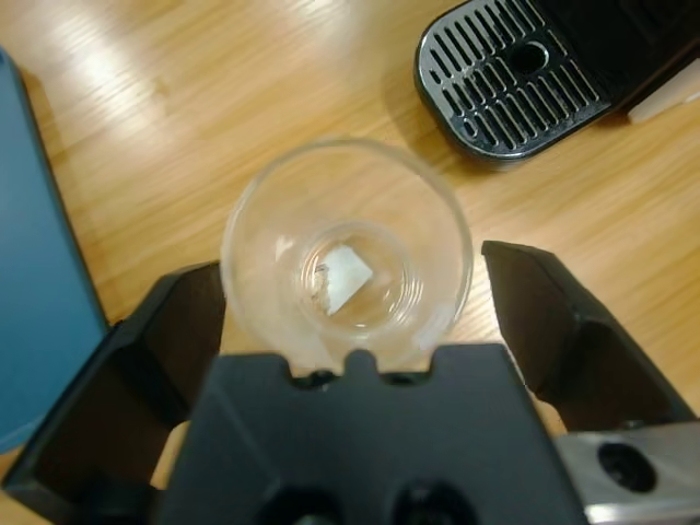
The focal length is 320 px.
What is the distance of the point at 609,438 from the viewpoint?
0.049 m

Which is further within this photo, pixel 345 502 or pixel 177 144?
pixel 177 144

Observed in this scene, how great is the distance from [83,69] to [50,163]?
0.197 ft

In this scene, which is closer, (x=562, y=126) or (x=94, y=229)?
(x=562, y=126)

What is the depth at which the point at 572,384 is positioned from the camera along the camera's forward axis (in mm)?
79

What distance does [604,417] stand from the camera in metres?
0.069

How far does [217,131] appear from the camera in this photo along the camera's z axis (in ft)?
0.598

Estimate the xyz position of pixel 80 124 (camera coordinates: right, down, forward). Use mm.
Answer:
(-160, -92, 184)

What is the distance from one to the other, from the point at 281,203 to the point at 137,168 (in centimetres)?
8.5

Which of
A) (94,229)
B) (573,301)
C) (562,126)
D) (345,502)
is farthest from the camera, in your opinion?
(94,229)

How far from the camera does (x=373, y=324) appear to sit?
171 mm

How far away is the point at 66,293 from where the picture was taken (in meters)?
0.175

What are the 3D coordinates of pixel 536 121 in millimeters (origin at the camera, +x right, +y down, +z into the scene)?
(85, -77, 154)

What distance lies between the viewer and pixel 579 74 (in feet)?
0.505

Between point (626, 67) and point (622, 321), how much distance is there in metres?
0.120

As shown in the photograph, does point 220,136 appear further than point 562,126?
Yes

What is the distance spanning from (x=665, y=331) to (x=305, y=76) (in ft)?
0.786

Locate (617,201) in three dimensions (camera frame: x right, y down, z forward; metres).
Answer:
(0.140, -0.044, 0.174)

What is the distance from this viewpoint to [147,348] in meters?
0.073

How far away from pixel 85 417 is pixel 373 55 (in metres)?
0.207

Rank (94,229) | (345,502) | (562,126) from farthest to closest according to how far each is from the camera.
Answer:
(94,229) > (562,126) > (345,502)

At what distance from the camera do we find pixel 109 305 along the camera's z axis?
6.91 inches

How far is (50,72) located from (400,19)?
211 millimetres
